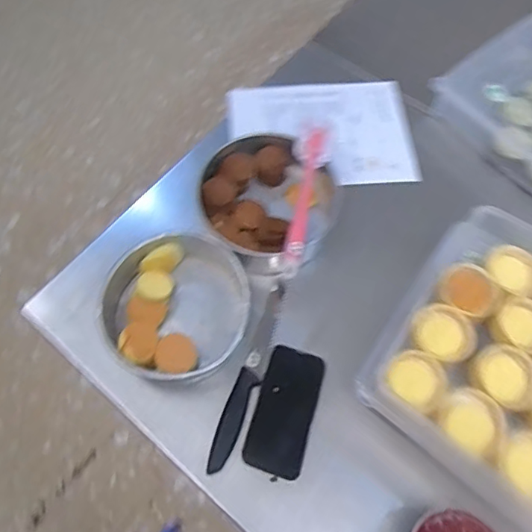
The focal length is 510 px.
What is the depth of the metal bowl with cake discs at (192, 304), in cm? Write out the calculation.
Edge pixels: (100, 308), (250, 308)
Real size across the view ≈ 19.9 cm
Apparent size = 250 - 100 = 150 px
Depth = focal length * real size / apparent size = 510 * 19.9 / 150 = 67.7 cm
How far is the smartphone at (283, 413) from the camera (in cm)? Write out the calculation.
Edge pixels: (303, 352), (267, 474)
Real size across the view ≈ 15.7 cm
Apparent size = sqrt((303 - 267)^2 + (474 - 352)^2) = 127 px
Depth = focal length * real size / apparent size = 510 * 15.7 / 127 = 63.0 cm
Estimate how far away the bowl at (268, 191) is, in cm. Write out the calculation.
Edge pixels: (199, 190), (337, 190)
Real size across the view ≈ 20.8 cm
Apparent size = 337 - 199 = 138 px
Depth = focal length * real size / apparent size = 510 * 20.8 / 138 = 76.9 cm
